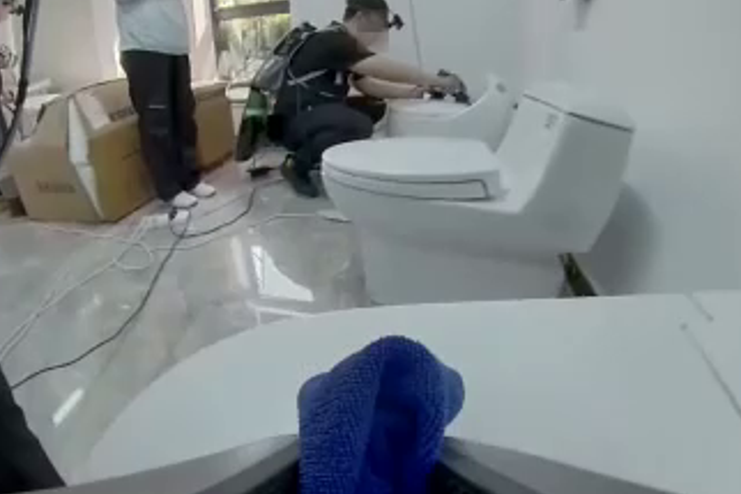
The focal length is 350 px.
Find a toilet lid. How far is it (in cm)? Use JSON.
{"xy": [424, 168], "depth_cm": 78.3}
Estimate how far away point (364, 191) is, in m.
0.824
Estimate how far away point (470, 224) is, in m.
0.804
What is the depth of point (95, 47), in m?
2.522
